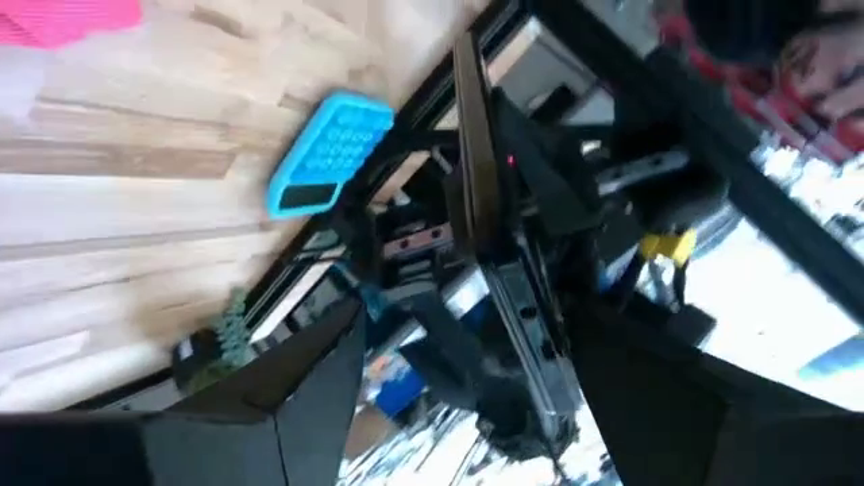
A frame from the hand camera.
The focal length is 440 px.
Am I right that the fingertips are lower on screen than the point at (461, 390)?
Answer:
No.
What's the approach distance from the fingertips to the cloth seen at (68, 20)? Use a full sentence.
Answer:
The forward offset of the cloth seen at (68, 20) from the gripper's fingertips along the gripper's axis is 14.5 cm.
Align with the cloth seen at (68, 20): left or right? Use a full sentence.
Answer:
The cloth seen at (68, 20) lies to the gripper's left.
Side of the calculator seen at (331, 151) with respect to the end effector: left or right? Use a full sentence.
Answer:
Horizontally, the calculator seen at (331, 151) is offset from the gripper to the left.
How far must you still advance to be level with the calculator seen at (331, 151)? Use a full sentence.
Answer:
The approach depth from the fingertips to the calculator seen at (331, 151) is about 38.2 cm.
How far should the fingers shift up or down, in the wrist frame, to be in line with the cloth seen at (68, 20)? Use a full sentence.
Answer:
The TCP, moving up or down in the tool frame to center on the cloth seen at (68, 20), needs to go 8.4 cm up.
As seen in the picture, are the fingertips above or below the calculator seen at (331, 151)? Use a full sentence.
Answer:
The fingertips appear below the calculator seen at (331, 151) in the picture.
